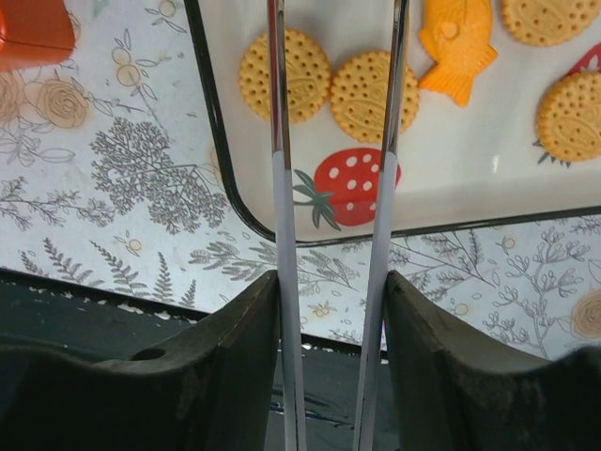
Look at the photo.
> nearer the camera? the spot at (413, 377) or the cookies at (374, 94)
the spot at (413, 377)
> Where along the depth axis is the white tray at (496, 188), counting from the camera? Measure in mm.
237 millimeters
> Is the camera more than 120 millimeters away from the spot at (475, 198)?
yep
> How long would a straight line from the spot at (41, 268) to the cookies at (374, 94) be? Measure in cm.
23.9 centimeters
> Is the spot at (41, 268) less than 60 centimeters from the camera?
yep
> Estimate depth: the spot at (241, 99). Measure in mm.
228 millimeters
